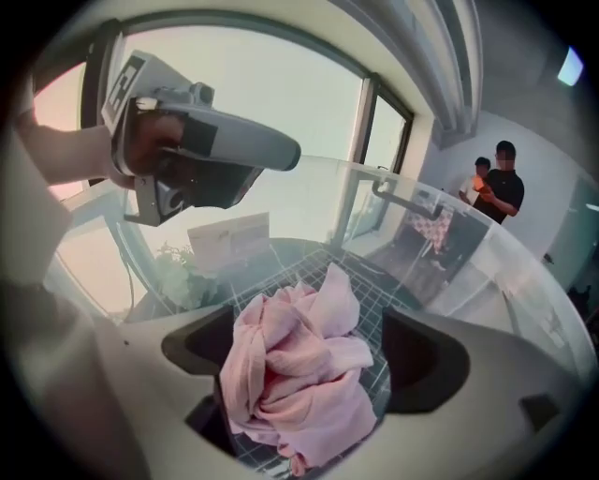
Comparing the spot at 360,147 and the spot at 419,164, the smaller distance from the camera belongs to the spot at 360,147.
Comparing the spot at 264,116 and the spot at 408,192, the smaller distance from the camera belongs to the spot at 408,192.
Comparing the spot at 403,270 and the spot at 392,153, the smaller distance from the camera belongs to the spot at 403,270.
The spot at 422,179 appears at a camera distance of 1.369 metres.
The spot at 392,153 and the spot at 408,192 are 1.629 metres apart.
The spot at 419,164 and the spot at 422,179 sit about 0.202 metres from each other.
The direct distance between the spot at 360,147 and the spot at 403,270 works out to 1.080 metres.
